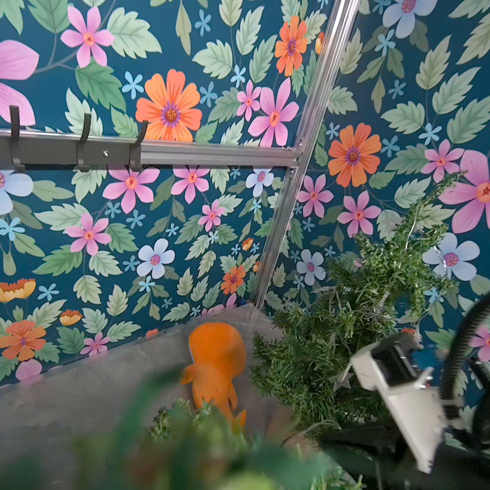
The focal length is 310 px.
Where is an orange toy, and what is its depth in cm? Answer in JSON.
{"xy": [218, 349], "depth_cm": 61.4}
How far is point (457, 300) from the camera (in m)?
0.564
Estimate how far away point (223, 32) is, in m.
0.477
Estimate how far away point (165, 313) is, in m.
0.727
